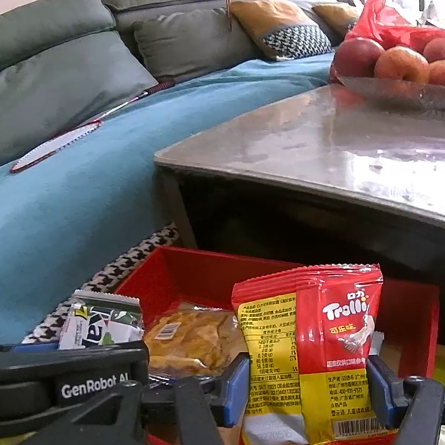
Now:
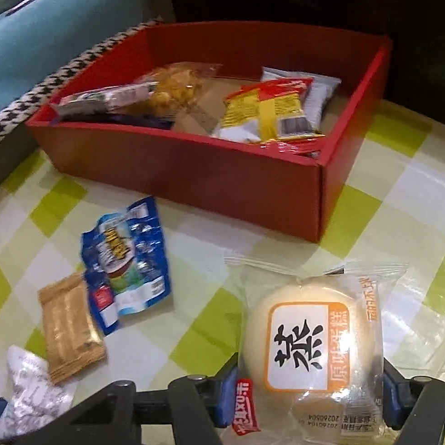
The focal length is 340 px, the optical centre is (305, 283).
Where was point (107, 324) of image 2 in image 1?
out of view
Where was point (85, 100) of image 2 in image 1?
hidden
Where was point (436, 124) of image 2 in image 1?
out of view
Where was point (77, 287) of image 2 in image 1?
out of view
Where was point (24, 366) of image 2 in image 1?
out of view
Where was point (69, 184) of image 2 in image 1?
hidden
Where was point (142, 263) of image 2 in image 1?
out of view
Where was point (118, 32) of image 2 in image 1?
[131, 248]
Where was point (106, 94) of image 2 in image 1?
hidden
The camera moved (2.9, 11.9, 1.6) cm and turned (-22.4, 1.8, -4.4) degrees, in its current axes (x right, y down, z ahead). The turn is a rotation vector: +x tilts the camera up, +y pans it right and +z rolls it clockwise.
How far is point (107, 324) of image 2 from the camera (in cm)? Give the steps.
Same point in image 1: out of view, so can't triangulate
Estimated depth ~ 19.4 cm
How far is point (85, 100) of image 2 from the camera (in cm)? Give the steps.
Same point in image 1: hidden, so can't triangulate
Estimated depth ~ 18.1 cm
